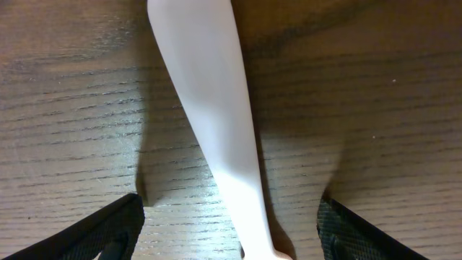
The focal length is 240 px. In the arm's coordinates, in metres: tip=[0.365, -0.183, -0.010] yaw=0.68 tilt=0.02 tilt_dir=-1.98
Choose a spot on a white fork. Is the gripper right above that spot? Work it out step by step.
White fork: at (193, 24)
Spot straight below the gripper: (228, 214)
Error right in the image ≈ -0.010 m
Error up in the image ≈ 0.071 m
Image right, in the arm's axes = (cos(yaw), sin(yaw)) = (cos(0.68), sin(0.68)) = (0.778, 0.629)
Image up, in the arm's axes = (-sin(yaw), cos(yaw)) = (-0.629, 0.778)
Move = error right * image right + error up * image up = -0.010 * (0.778, 0.629) + 0.071 * (-0.629, 0.778) = (-0.052, 0.049) m
Target = tip + move = (0.365, -0.183) + (-0.052, 0.049) = (0.313, -0.134) m
Distance to move = sqrt((-0.052)^2 + 0.049^2) = 0.071 m
Lined up (within 0.02 m)? 0.071 >= 0.02, so no
